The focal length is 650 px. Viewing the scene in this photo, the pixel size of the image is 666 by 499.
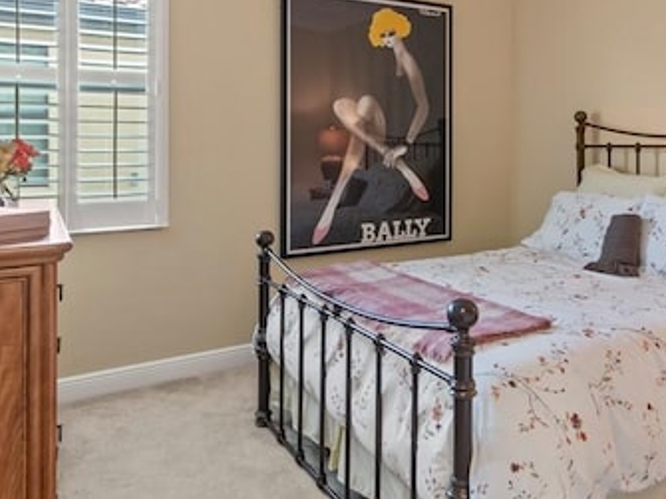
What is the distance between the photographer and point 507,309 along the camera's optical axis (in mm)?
2290

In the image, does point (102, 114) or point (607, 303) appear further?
point (102, 114)

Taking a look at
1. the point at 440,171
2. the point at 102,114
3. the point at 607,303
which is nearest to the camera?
the point at 607,303

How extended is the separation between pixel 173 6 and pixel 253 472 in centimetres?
236

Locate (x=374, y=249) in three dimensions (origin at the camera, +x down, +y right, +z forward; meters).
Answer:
(-0.01, 0.28, 4.17)

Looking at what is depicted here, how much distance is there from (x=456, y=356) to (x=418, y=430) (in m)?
0.36

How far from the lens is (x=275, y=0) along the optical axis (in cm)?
370

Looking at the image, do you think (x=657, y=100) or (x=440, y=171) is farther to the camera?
(x=440, y=171)

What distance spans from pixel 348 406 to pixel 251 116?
79.7 inches

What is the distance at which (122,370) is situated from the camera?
3.56 m

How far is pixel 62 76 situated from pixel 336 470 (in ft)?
7.45

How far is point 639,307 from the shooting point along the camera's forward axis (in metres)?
2.30

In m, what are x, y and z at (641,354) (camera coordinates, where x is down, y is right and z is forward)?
(0.33, 0.97, 1.97)

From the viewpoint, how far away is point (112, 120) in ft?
11.2

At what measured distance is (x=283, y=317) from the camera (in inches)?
112

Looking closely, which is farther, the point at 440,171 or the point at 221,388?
the point at 440,171

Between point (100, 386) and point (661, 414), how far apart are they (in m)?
2.69

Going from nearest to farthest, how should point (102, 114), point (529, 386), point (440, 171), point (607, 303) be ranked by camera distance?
point (529, 386) < point (607, 303) < point (102, 114) < point (440, 171)

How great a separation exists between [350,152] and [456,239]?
1031 millimetres

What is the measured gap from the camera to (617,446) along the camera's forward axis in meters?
1.83

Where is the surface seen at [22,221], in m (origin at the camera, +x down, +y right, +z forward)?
(-0.07, -0.74, 1.66)

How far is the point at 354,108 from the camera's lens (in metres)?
3.97

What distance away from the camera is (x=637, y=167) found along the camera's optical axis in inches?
143
